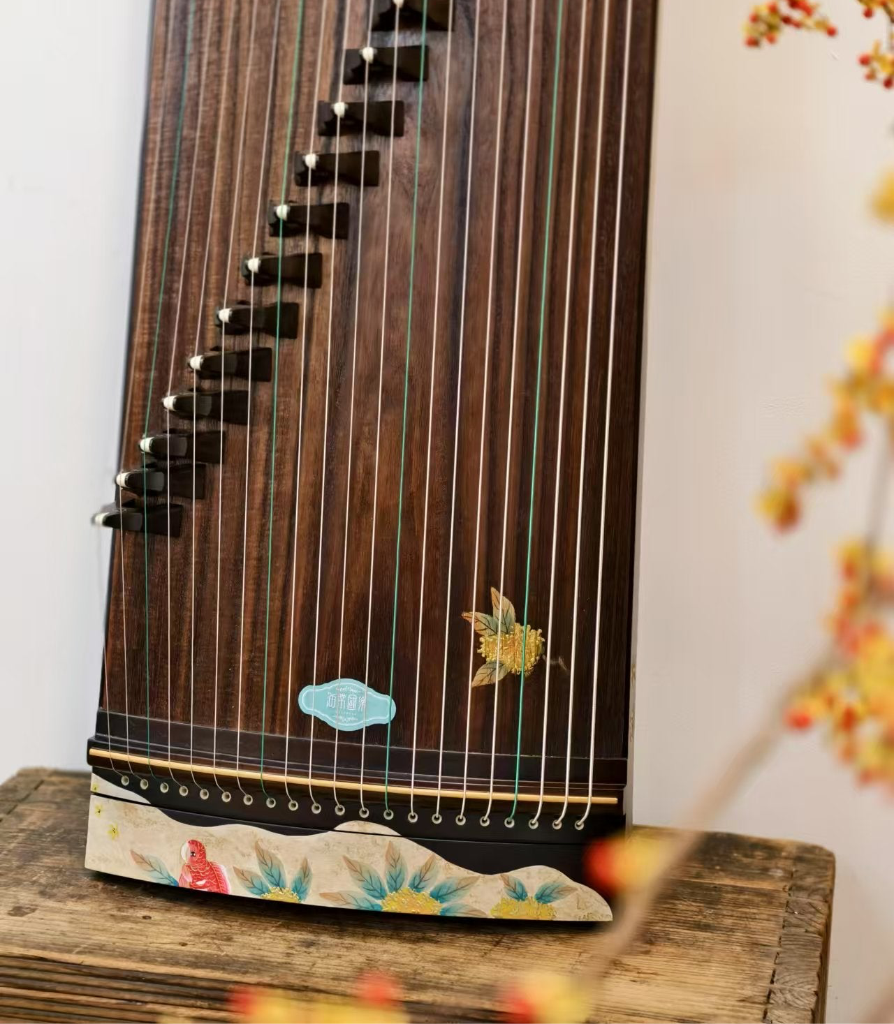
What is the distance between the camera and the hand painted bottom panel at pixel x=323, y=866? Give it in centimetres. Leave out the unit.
103
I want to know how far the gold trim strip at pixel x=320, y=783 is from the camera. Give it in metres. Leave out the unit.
1.03
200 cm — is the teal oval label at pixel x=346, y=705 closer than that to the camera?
yes
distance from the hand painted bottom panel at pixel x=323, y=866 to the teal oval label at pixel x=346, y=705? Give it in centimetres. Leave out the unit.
10
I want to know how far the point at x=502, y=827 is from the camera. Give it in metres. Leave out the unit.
1.01
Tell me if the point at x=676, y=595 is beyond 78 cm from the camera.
yes
